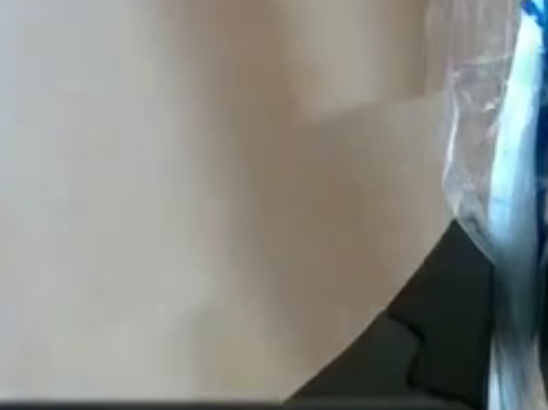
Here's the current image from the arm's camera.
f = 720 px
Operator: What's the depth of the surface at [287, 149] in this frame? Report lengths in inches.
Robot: Around 7.4in
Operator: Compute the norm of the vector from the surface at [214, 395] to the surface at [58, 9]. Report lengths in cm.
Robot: Around 11.3cm
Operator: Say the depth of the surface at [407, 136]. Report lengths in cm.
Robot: Around 17.5cm
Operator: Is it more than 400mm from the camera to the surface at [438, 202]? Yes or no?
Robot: No
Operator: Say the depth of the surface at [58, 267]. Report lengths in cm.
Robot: Around 22.5cm
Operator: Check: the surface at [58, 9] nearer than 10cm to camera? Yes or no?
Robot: No
